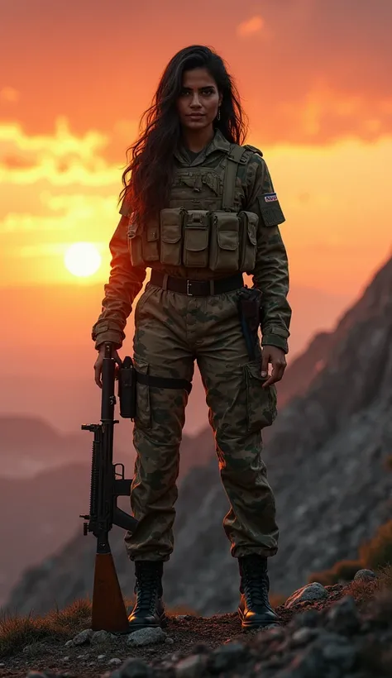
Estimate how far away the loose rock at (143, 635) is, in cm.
544.9
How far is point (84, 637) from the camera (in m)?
5.633
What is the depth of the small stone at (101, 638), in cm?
556.2
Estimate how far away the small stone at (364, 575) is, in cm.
650.0
